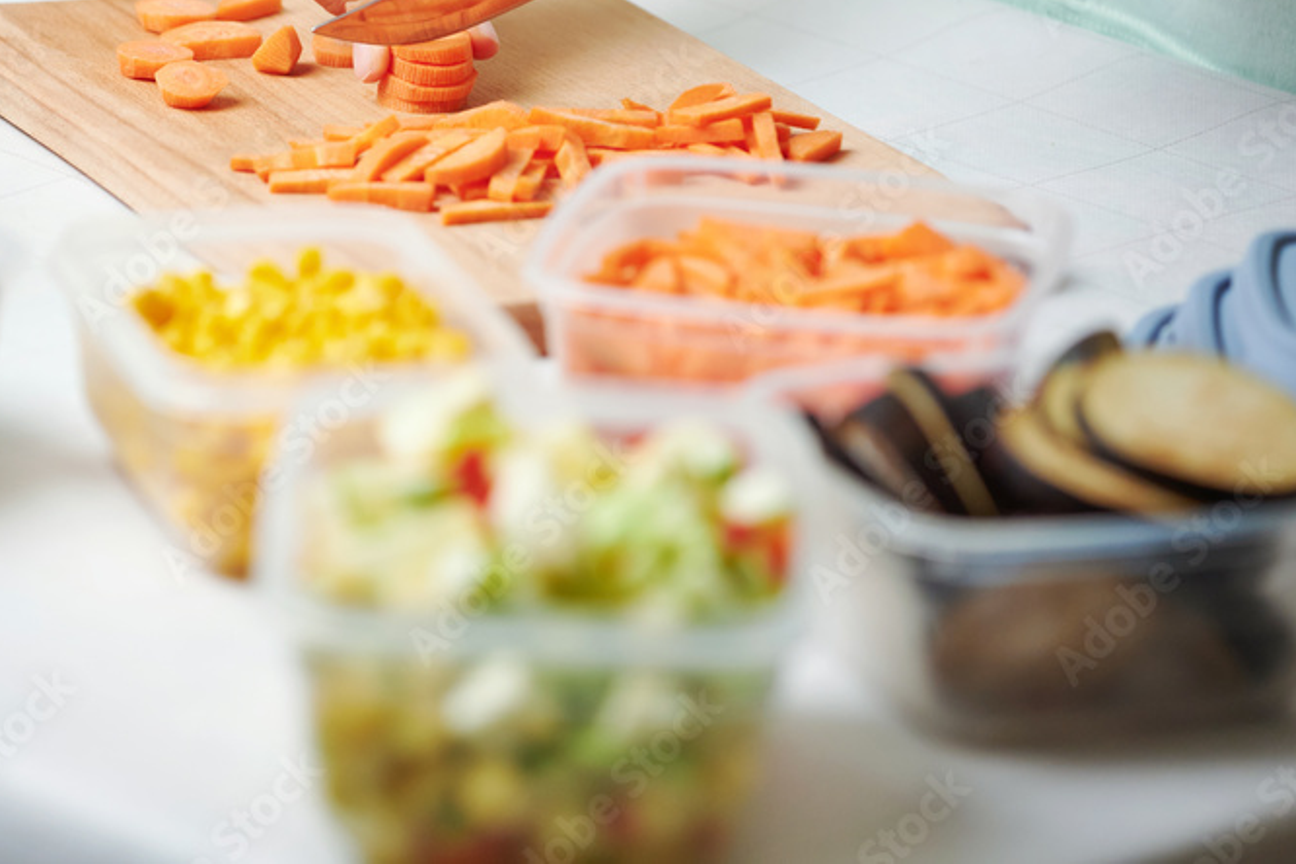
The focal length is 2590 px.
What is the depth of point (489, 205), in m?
0.874
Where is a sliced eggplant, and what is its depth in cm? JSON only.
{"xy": [1067, 473], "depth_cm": 60.1}
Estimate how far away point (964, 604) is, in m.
0.596
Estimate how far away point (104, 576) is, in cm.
67.7
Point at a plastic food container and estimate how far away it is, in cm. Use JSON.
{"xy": [748, 325], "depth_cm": 66.6}
